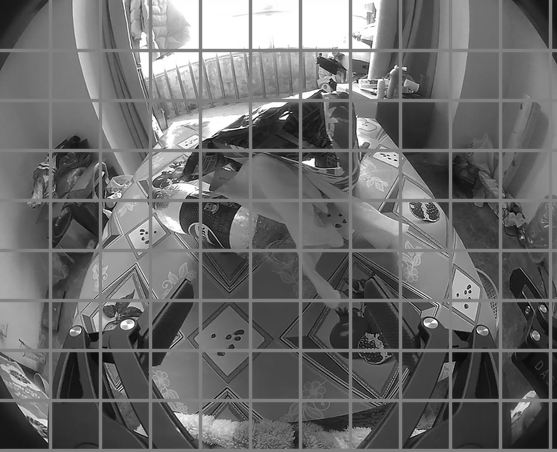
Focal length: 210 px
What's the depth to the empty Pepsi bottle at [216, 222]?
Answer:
around 21.8 centimetres
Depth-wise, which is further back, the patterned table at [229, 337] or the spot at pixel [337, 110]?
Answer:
the patterned table at [229, 337]
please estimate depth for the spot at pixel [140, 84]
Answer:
around 85.7 centimetres
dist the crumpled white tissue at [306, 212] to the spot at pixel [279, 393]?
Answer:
around 16.8 centimetres
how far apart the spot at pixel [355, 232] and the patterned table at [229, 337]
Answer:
around 19.6 centimetres
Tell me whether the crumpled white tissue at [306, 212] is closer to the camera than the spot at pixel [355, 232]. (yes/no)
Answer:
yes
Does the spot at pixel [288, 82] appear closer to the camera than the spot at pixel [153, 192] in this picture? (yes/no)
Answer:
no
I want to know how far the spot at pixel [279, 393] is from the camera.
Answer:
around 14.9 centimetres
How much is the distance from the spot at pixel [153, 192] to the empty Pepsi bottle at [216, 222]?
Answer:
around 14.6 centimetres
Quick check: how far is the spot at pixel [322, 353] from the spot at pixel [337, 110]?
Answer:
around 22.4 centimetres
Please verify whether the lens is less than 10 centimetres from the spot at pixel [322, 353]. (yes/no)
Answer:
no
